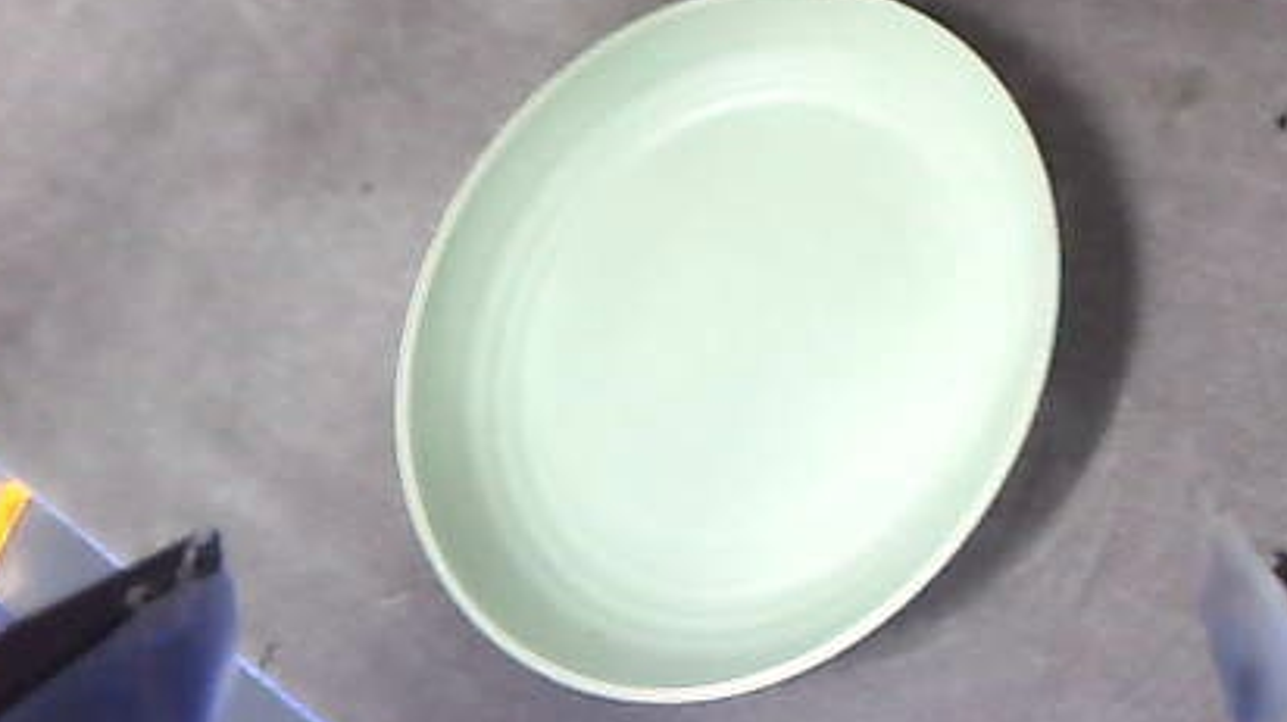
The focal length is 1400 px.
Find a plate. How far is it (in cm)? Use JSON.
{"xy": [738, 339], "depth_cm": 38.3}
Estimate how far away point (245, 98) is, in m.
0.537
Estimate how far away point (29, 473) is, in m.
0.524
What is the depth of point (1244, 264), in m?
0.332
